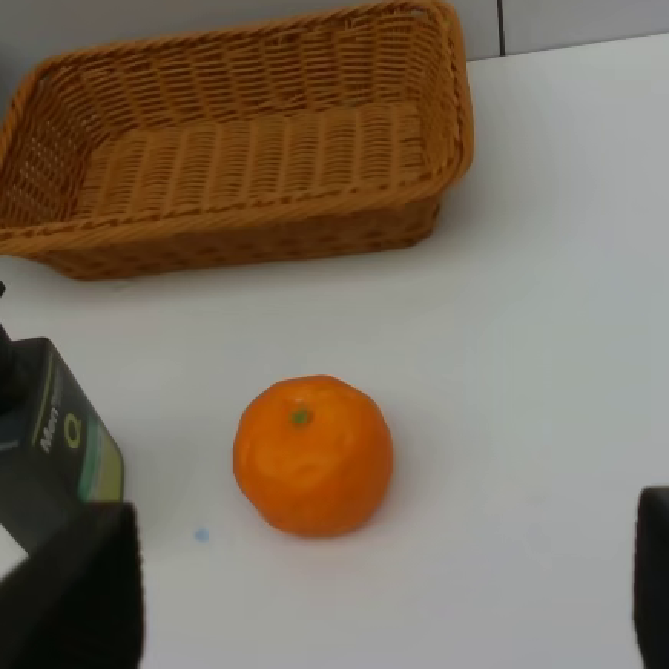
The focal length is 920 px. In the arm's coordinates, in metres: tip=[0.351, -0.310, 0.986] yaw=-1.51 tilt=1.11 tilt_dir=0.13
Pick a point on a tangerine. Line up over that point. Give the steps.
Tangerine: at (313, 453)
Where the gripper would land: below the image
Error right in the image ~ -0.053 m
Error up in the image ~ 0.155 m
Image right, in the arm's axes = (cos(yaw), sin(yaw)) = (cos(-1.51), sin(-1.51)) = (0.061, -0.998)
Image up, in the arm's axes = (-sin(yaw), cos(yaw)) = (0.998, 0.061)
Move = error right * image right + error up * image up = -0.053 * (0.061, -0.998) + 0.155 * (0.998, 0.061) = (0.151, 0.062) m
Target = tip + move = (0.351, -0.310) + (0.151, 0.062) = (0.502, -0.248) m
Length of the move = sqrt(0.151**2 + 0.062**2) = 0.163 m
Lined up before the move (within 0.02 m)? 0.163 >= 0.02, so no
